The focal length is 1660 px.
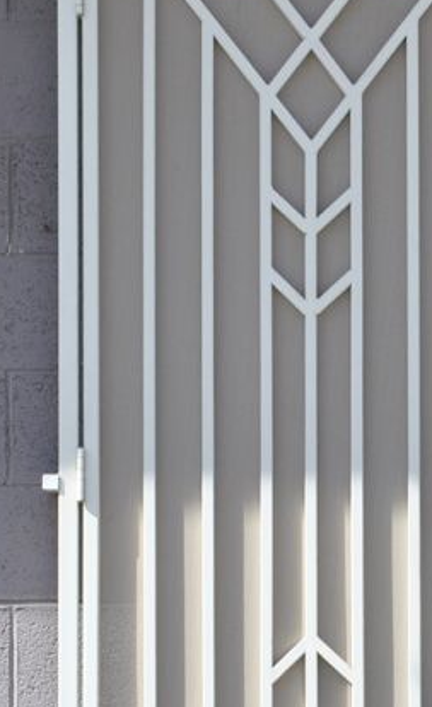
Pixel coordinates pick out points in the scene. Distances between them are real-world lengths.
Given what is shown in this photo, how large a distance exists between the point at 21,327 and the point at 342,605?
2.51 ft

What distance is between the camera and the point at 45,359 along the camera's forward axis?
118 inches

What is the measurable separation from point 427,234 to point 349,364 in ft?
0.87

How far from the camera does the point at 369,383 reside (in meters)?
2.87

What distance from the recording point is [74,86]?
2.90 meters

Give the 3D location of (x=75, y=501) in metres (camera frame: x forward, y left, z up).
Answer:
(2.84, 0.24, -0.25)

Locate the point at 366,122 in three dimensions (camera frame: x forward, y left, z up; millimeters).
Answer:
(2908, -263, 403)

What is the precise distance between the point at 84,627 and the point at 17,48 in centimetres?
105

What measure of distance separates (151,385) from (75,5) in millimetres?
669

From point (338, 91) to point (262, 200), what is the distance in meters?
0.24

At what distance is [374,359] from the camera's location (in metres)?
2.88

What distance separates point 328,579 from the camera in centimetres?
284

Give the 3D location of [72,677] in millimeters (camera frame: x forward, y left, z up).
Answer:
(2818, 245, -552)

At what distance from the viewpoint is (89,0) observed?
9.58 feet

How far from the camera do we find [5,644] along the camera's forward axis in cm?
297

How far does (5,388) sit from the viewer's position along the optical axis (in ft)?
9.86

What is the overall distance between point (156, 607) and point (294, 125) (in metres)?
0.87

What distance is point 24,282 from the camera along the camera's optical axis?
302cm
